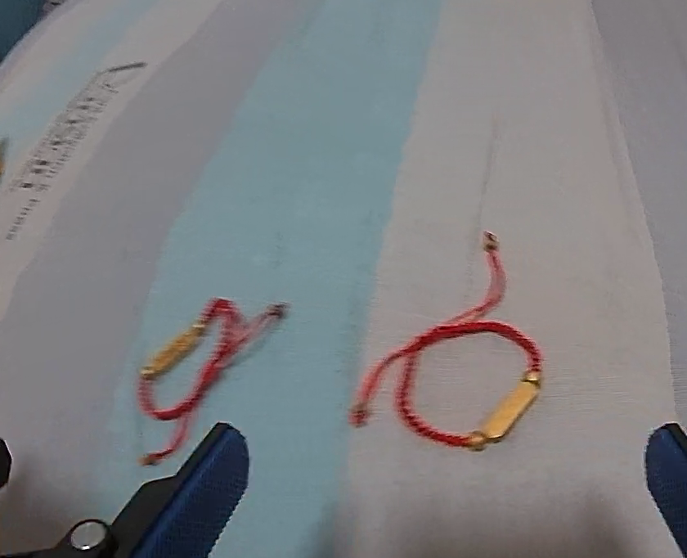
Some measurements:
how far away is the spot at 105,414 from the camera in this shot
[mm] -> Roughly 257 millimeters from the viewpoint.
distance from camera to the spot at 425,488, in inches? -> Approximately 8 inches.
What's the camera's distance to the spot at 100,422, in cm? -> 26 centimeters, roughly.
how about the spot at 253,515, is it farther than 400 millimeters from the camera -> no
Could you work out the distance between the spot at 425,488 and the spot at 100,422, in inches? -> Around 7 inches, point to point.
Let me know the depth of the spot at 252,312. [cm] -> Approximately 27 centimeters.
